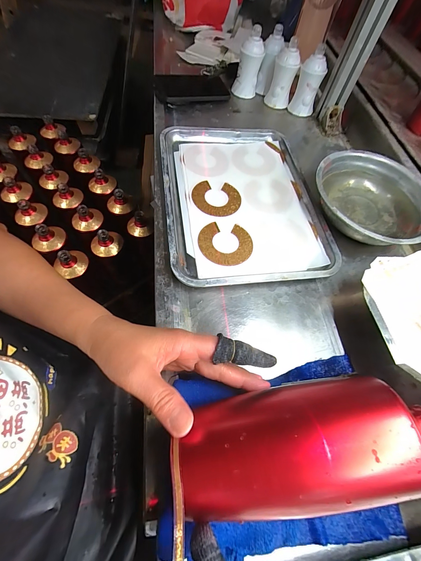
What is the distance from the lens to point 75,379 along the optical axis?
0.280 m

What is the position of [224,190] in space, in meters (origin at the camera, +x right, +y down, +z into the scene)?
(0.026, -0.161, 0.443)

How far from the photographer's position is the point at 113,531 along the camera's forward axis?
0.253 metres

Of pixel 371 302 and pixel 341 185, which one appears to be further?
pixel 341 185

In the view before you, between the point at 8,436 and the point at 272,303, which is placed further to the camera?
the point at 272,303

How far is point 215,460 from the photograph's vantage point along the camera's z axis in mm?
181

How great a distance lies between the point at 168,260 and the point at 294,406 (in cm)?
23.3

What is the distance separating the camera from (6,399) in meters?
0.193

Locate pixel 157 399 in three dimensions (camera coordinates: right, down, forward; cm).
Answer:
(-3.9, 8.8, 18.2)

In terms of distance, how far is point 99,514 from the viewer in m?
0.249

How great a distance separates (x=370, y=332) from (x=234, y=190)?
12.28 inches

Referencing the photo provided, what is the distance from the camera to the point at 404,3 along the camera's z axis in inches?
33.46

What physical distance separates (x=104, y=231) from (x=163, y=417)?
0.497 meters

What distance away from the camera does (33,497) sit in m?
0.173

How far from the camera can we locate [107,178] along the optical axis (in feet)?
2.269

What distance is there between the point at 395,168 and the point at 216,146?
0.334 meters

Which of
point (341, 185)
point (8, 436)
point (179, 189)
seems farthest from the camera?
point (341, 185)

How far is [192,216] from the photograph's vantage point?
0.403 metres

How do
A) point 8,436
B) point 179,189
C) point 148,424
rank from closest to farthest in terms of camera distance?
1. point 8,436
2. point 148,424
3. point 179,189

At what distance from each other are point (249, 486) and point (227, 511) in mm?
22

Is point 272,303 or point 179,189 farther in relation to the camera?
point 179,189

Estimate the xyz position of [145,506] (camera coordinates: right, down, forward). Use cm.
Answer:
(-5.7, 20.0, 21.9)

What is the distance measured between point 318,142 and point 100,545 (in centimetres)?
76.4
